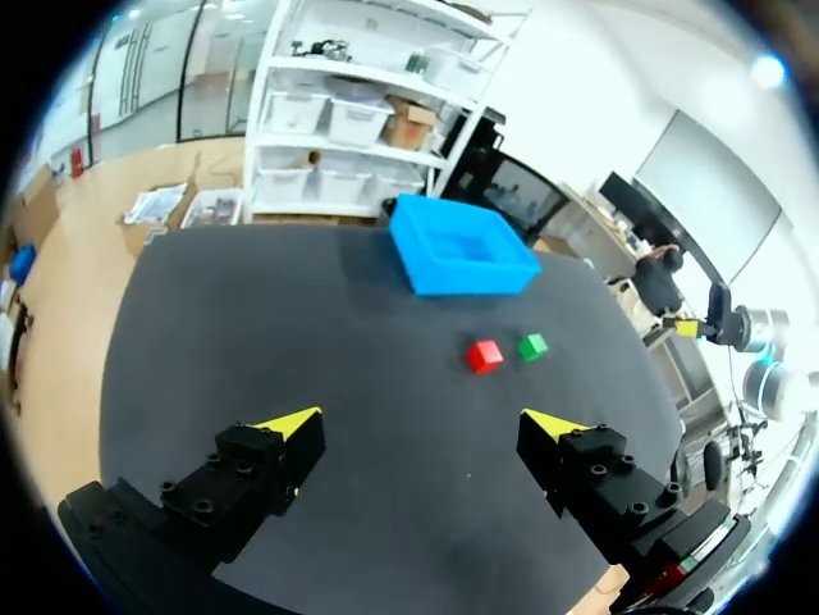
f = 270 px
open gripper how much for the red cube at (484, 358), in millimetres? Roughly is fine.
39 millimetres.
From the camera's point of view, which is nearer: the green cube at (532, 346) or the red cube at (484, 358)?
The red cube.
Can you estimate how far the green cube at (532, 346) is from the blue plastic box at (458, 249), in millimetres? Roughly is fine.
231 millimetres.
